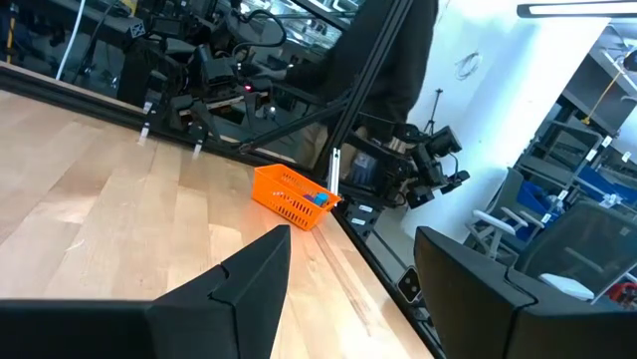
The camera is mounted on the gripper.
**What's the z-distance of the point at (545, 136) from the camera? Tell me briefly.**
I'd say 134.4 in.

**Between the point at (104, 322) and the point at (110, 190), what's the distance? Tell me briefly.**
18.9 in or so.

**which one is more distant the point at (286, 129) or the point at (547, 85)
Tell me briefly.**
The point at (547, 85) sits farther back.

**Estimate depth: the point at (104, 322). Tell me briefly.**
The camera is 1.4 in from the point at (104, 322).

**Order the point at (270, 270) and the point at (110, 190) by distance to the camera: which is closest? Tell me briefly.**
The point at (270, 270) is closest.

**If I'm looking through this camera, how far away is the point at (458, 18)? Tell me briefly.**
123.2 in.

